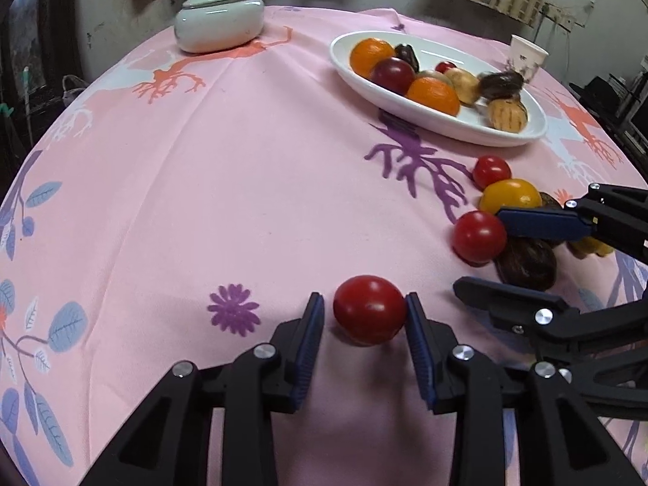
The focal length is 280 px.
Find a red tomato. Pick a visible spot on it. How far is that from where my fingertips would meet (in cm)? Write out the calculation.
Where the fingertips would meet: at (362, 301), depth ≈ 13.1 cm
Red tomato: at (368, 305), depth ≈ 10.7 cm
Forward = object depth − fingertip depth = 10.7 − 13.1 = -2.4 cm
Right of the fingertips ≈ 0.3 cm
Down from the fingertips ≈ -0.4 cm
Straight-line distance = √(forward² + right² + down²) = √((-2.4)² + 0.3² + (-0.4)²) = 2.5 cm
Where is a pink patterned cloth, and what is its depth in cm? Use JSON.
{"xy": [238, 177], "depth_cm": 16.2}
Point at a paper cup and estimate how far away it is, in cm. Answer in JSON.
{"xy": [527, 56], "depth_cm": 34.0}
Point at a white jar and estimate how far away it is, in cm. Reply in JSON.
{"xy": [222, 17], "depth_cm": 24.7}
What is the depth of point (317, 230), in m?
0.151
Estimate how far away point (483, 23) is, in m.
0.821
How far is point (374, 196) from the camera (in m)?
0.173
